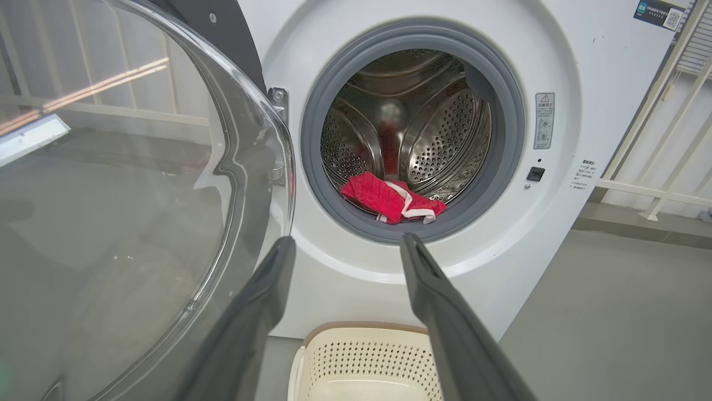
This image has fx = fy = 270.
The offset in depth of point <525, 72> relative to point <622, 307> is -46.7 cm.
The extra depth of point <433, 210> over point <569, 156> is 10.4 cm.
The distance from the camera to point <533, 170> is 39.9 cm.
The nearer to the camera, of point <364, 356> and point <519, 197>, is point <519, 197>.
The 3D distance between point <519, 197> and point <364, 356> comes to 39.7 cm.
